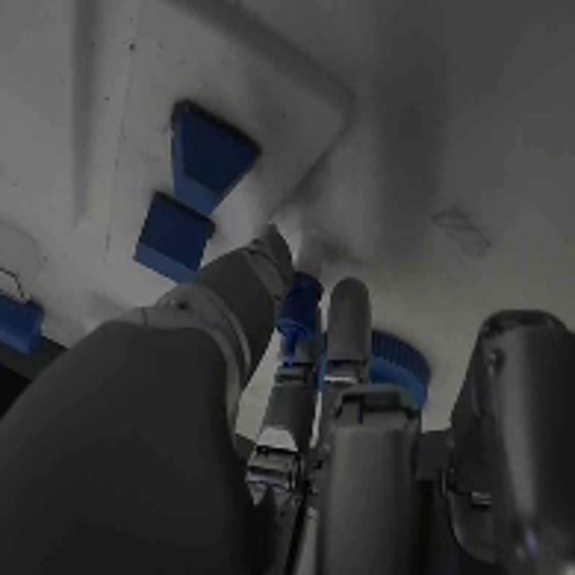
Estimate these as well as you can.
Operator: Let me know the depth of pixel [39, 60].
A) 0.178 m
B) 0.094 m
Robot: B
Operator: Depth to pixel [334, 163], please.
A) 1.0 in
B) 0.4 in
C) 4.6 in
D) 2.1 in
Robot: C
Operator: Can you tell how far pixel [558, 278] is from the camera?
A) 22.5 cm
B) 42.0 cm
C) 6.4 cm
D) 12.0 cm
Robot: D
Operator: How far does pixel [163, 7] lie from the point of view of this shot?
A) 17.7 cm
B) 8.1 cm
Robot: B
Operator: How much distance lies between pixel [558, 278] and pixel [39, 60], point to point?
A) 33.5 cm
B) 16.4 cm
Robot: B
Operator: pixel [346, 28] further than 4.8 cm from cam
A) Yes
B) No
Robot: A
